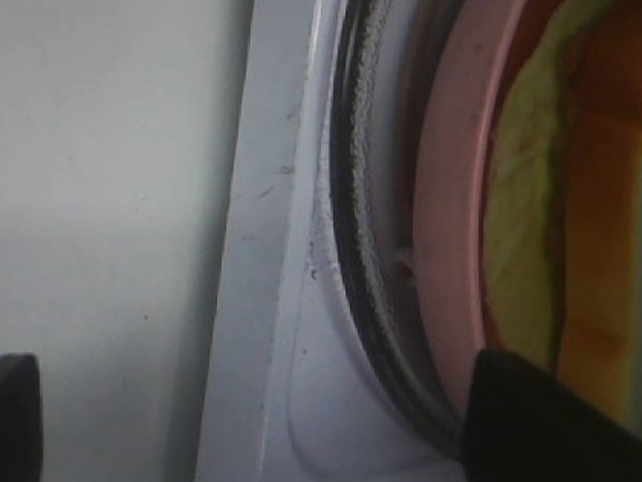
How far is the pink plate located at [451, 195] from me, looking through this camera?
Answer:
193 mm.
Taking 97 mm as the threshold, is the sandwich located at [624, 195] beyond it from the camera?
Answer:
Yes
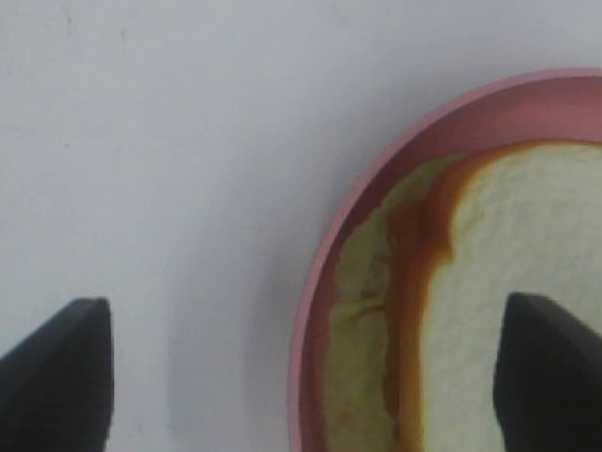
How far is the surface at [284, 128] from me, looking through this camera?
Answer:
266 mm.
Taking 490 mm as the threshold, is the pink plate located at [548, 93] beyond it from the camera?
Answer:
No
